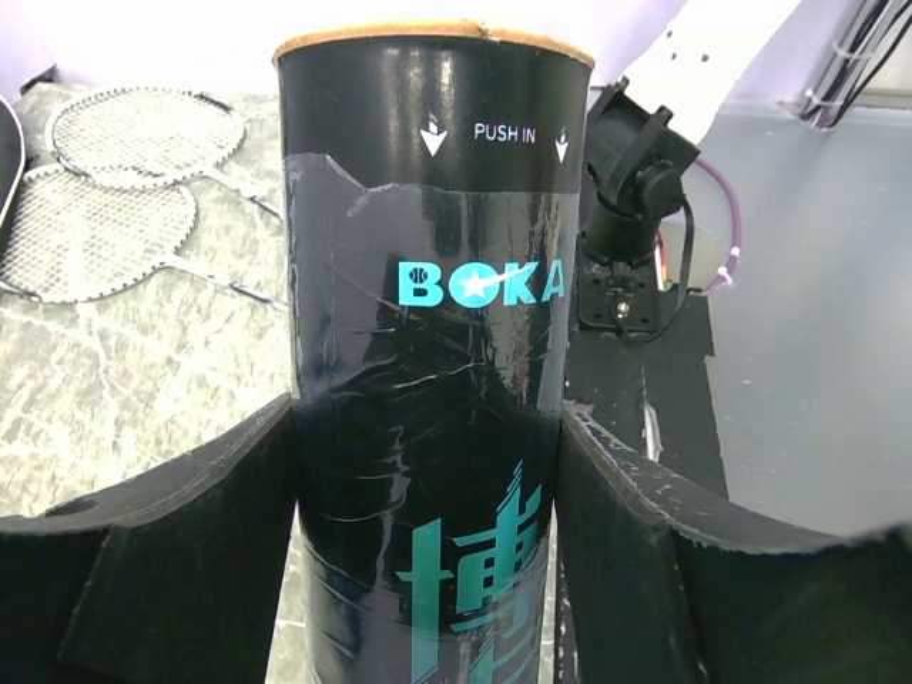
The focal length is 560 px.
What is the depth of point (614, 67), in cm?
68.1
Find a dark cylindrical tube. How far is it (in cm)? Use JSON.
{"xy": [432, 136], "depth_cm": 9.2}
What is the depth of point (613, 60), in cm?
67.5
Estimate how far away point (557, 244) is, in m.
0.109
